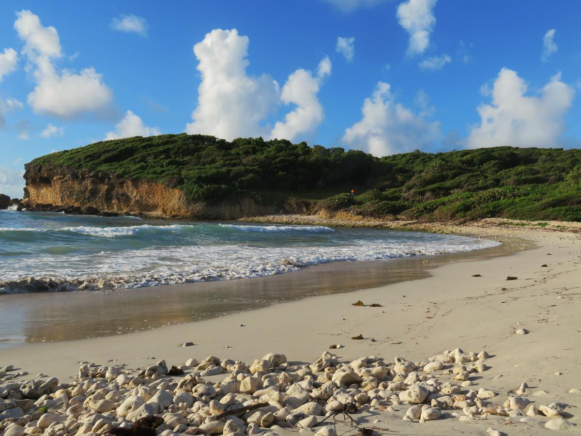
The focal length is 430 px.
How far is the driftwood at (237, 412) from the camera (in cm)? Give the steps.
Edge pixels: (212, 418), (268, 403)
Actual size ≈ 33.4 cm
Size in pixels = √((268 - 212)² + (418 - 403)²) = 58 px
Distance = focal length · actual size / size in pixels = 430 · 33.4 / 58 = 247.6 cm
